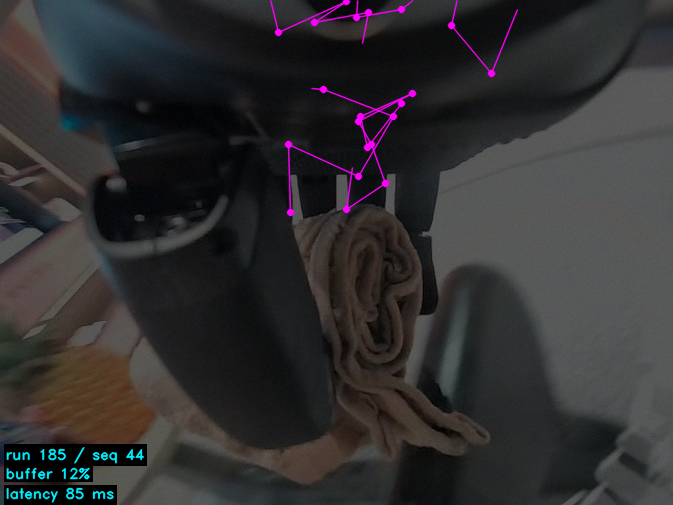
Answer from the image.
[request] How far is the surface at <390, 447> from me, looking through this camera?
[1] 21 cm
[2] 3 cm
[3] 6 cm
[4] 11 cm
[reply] [4] 11 cm
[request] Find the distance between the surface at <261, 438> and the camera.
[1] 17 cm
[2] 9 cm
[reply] [2] 9 cm
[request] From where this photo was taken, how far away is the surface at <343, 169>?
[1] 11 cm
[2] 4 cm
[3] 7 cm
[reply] [3] 7 cm
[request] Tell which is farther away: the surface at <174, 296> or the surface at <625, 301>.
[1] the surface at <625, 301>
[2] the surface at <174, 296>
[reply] [1] the surface at <625, 301>
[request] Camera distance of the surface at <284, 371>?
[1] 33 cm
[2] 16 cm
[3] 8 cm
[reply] [3] 8 cm
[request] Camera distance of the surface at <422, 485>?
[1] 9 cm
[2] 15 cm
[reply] [2] 15 cm
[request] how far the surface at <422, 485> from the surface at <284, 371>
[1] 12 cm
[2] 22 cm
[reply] [1] 12 cm
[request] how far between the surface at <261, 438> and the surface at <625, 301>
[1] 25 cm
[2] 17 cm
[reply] [2] 17 cm
